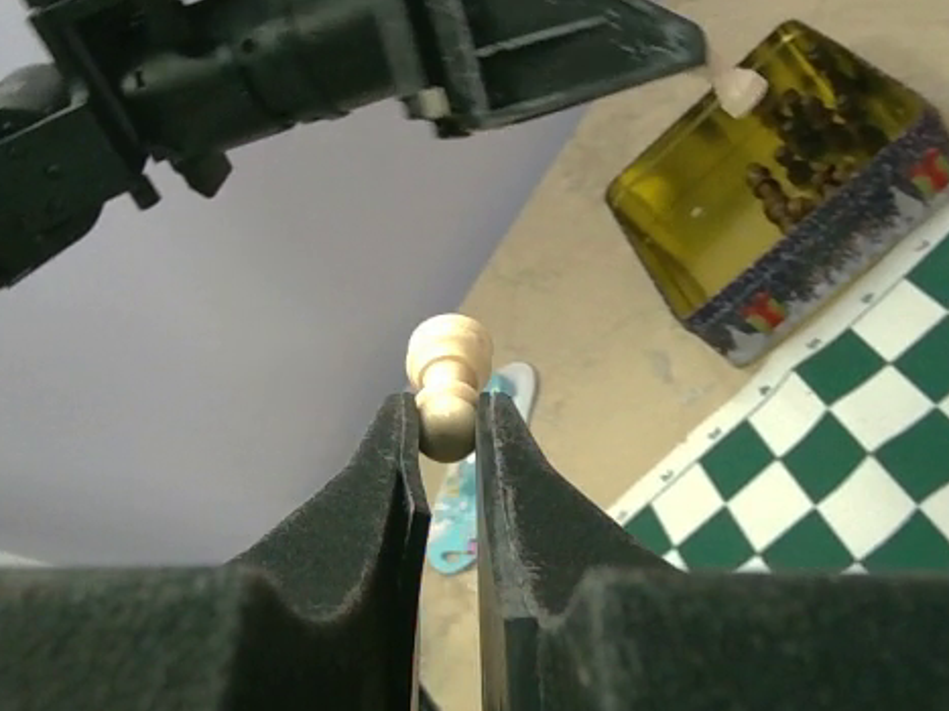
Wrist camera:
- estimated width of the pale tan pawn at (452, 338): 1.2 cm
- the pale tan pawn at (452, 338) depth (from camera): 15.5 cm
- the board at (919, 449) range from camera: 40.2 cm
